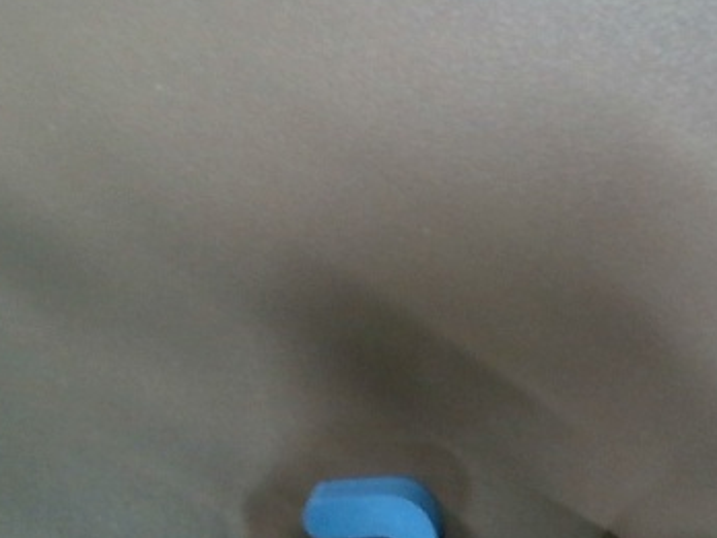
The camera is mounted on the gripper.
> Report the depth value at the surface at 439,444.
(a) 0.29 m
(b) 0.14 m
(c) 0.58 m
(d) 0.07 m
b
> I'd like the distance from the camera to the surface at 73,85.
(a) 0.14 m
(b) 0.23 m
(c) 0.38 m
a
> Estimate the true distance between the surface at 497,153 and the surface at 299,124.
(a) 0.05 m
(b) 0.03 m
b
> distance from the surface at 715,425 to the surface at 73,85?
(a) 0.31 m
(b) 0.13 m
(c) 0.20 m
b
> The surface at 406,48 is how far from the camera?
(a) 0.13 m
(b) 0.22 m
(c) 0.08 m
a
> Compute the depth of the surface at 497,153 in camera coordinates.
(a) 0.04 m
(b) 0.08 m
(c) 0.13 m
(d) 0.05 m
c
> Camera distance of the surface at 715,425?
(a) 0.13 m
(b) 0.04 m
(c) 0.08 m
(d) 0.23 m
a
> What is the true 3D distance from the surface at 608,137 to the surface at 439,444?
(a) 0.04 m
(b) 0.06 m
b
